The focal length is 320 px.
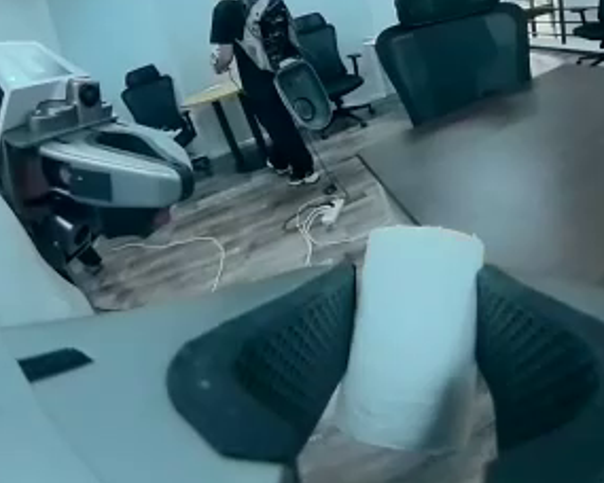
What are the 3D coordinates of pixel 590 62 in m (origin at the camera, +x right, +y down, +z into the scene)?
(2.681, -1.508, 1.856)

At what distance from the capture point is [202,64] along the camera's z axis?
299.1cm

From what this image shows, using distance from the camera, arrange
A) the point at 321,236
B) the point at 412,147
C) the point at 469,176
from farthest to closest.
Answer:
the point at 321,236 → the point at 412,147 → the point at 469,176

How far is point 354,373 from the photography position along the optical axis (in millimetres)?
120

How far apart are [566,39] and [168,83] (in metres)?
4.672

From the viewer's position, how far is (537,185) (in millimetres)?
426

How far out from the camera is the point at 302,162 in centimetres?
229.8

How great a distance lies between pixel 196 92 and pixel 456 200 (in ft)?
10.813

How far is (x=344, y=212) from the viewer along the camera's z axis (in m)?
1.936

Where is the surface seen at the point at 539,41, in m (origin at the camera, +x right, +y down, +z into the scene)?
(3.063, -2.478, 2.821)

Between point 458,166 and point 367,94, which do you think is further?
point 367,94

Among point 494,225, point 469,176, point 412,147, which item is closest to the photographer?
point 494,225

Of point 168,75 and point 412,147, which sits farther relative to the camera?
point 168,75

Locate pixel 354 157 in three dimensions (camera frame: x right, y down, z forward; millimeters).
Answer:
(395, -636, 2441)

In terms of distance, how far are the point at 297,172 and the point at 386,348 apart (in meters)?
2.318

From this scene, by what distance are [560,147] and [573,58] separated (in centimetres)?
338.0

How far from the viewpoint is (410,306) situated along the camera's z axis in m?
0.107

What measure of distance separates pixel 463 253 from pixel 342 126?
320.9cm

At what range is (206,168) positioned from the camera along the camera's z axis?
3.285 m

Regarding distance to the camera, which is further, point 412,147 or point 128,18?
point 128,18

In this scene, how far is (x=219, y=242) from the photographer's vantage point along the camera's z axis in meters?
2.173

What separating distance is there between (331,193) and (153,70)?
7.470 feet

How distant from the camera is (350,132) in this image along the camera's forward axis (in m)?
2.877
